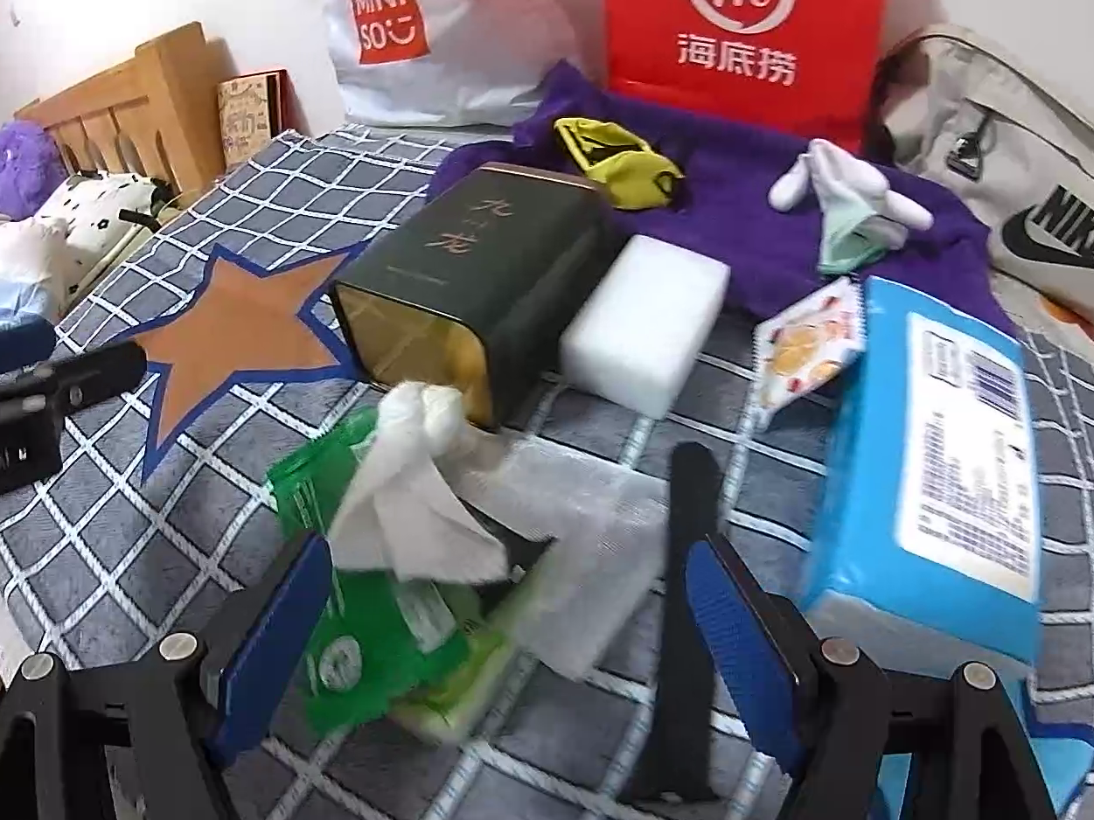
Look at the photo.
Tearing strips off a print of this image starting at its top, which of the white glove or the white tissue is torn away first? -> the white glove
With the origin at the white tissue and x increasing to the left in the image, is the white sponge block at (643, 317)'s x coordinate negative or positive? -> negative
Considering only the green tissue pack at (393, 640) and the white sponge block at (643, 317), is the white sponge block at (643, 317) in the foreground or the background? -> the background
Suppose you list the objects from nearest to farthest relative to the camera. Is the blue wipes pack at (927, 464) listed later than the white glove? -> no
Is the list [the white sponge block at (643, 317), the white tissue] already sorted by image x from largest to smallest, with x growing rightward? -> yes
